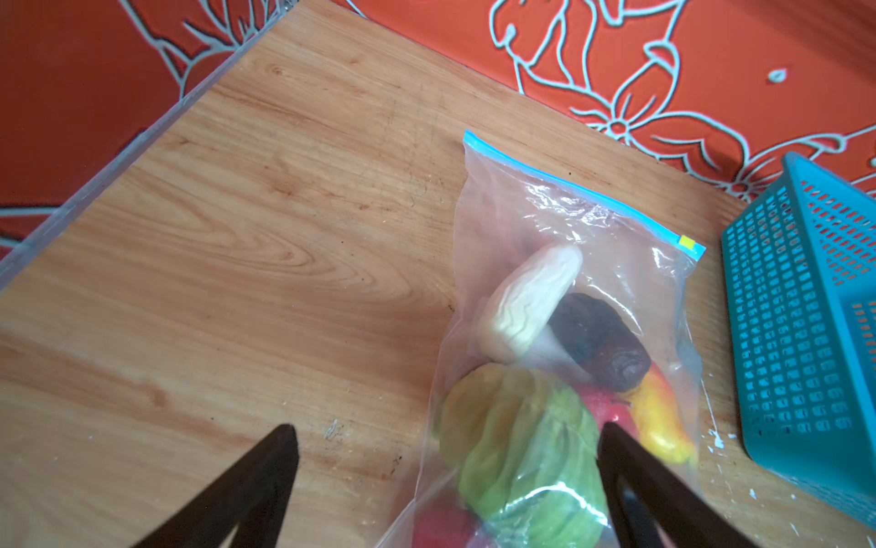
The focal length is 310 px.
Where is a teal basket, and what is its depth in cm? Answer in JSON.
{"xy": [801, 240], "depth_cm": 30.0}
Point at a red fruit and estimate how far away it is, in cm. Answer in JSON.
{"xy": [612, 406], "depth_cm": 22.7}
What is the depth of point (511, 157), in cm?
38.1
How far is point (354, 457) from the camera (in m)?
0.209
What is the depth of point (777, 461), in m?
0.263
